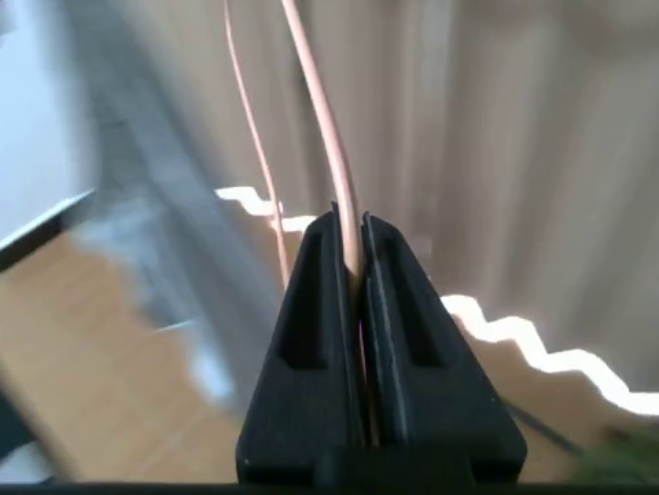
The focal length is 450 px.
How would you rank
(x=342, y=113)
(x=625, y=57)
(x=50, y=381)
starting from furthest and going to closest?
(x=50, y=381), (x=342, y=113), (x=625, y=57)

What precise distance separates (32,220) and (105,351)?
889 millimetres

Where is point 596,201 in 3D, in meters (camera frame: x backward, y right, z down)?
(-0.849, 0.504, -0.087)

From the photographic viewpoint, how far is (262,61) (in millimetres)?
1084

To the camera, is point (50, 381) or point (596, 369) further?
point (50, 381)

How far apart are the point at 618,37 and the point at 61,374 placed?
165.1 centimetres

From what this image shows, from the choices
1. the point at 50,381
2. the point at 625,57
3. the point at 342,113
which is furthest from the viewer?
the point at 50,381

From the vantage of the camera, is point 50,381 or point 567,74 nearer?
point 567,74

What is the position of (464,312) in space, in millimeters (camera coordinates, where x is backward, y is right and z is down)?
(-1275, 383, 185)

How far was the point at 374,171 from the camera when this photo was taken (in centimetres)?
112.0

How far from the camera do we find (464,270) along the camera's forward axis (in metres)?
1.202

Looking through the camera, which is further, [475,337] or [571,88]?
[475,337]

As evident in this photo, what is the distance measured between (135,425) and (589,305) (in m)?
1.228

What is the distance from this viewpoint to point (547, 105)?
2.494 ft

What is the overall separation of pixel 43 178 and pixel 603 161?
2.022 metres

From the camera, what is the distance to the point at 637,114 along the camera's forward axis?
0.710 meters

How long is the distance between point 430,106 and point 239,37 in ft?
1.654

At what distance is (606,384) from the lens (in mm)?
1072

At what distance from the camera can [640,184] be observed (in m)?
0.774

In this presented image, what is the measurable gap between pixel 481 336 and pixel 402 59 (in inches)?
29.15

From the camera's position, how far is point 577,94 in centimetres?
72.0

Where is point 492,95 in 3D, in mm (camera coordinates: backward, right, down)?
(-823, 298, -279)

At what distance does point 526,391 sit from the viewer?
1102mm
